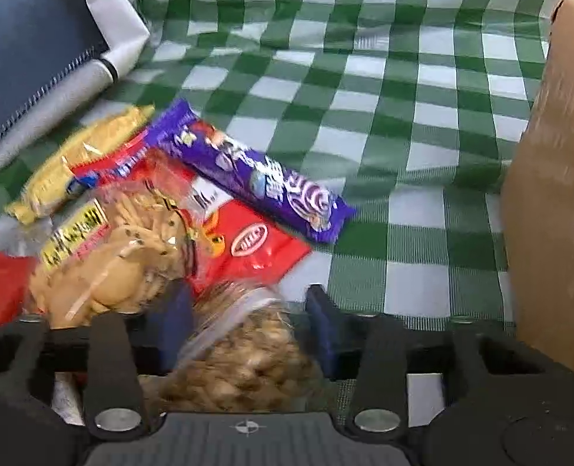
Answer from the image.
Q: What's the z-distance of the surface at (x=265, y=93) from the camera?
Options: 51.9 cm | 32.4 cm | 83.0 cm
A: 32.4 cm
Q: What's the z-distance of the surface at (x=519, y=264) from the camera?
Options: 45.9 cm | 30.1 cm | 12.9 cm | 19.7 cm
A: 19.7 cm
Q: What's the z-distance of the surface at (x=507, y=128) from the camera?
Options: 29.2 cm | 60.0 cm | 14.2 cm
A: 29.2 cm
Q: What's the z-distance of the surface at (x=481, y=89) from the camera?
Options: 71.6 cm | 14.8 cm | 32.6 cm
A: 32.6 cm
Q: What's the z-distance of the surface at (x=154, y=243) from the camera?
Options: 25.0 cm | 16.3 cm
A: 16.3 cm
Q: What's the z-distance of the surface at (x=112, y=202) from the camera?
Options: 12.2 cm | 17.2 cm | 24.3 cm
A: 17.2 cm
